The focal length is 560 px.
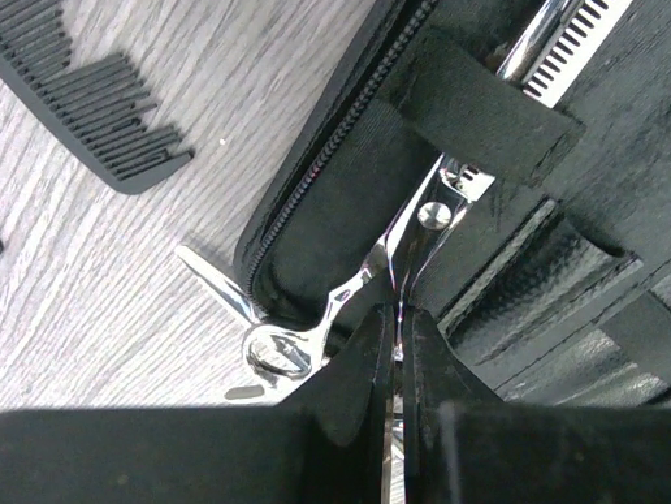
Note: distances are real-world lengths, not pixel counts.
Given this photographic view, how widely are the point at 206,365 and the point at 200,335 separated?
0.052 ft

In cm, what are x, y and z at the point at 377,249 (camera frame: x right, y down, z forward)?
(1.1, -0.1, 14.2)

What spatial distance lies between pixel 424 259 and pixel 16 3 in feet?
0.368

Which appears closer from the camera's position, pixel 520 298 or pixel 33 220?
pixel 520 298

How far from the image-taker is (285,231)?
0.149m

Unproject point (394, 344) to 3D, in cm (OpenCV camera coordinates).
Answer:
(1.2, 1.9, 11.5)

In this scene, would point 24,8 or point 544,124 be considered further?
point 24,8

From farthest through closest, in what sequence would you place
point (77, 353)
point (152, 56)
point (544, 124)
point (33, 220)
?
point (77, 353)
point (33, 220)
point (152, 56)
point (544, 124)

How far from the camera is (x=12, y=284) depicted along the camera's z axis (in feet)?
0.680

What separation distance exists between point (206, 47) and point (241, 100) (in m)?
0.014

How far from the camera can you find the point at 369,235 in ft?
0.462

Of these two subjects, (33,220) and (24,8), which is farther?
(33,220)

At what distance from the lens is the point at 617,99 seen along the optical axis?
0.105 meters

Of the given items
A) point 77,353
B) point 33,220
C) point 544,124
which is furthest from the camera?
point 77,353

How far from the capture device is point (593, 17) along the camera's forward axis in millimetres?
97

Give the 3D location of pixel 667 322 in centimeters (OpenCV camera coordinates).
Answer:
(8.6, 1.8, 13.5)

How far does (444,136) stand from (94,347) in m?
0.164

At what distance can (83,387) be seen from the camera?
239 millimetres

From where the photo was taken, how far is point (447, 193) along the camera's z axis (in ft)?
0.412

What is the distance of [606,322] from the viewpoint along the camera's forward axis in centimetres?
14.1

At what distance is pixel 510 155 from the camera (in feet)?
0.375

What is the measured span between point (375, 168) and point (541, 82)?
4.2 centimetres

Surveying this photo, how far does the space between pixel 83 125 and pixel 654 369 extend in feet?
0.548
